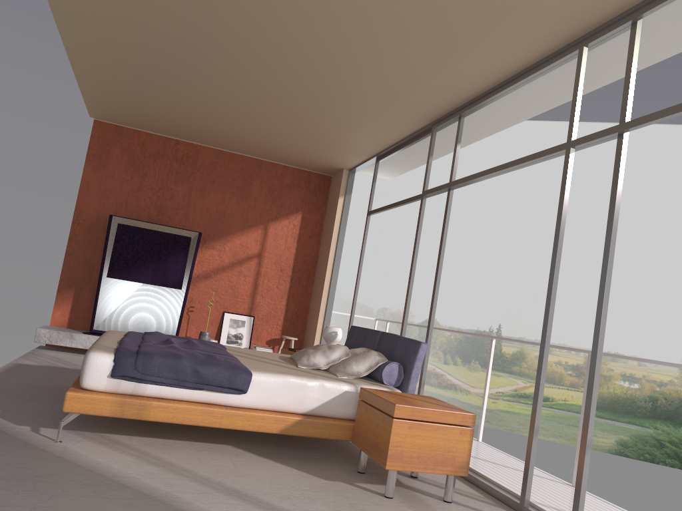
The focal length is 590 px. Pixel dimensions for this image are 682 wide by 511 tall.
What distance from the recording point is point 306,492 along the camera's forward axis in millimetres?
3414

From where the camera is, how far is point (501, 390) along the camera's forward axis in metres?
23.4

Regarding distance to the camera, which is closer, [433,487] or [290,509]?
[290,509]

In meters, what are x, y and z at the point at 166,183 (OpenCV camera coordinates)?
(-2.49, -1.02, 8.41)

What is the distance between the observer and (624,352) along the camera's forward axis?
22085 mm

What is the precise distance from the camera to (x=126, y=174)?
27.1ft

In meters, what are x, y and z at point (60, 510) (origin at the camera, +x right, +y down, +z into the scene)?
(-1.22, 1.11, 2.57)

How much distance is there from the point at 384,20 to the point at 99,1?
228 cm

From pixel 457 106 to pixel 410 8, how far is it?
5.61 ft

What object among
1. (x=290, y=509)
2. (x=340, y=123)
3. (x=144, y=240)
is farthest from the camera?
(x=144, y=240)

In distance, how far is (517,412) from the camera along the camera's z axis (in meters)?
23.1

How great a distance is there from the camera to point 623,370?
21999mm

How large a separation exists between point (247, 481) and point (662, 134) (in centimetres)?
2404

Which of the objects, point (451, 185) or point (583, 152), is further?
point (583, 152)

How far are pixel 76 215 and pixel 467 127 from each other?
17.5 ft

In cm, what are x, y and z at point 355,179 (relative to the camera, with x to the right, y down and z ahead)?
(69, -348, 2716)

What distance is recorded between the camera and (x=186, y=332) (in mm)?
8398

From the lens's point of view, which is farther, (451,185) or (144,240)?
(144,240)

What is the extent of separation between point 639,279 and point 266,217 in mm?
18330

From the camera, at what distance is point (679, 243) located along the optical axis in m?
22.0

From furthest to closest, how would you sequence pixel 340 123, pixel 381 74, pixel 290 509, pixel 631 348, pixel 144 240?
pixel 631 348, pixel 144 240, pixel 340 123, pixel 381 74, pixel 290 509

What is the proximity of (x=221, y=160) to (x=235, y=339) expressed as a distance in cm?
261

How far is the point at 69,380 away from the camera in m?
5.64
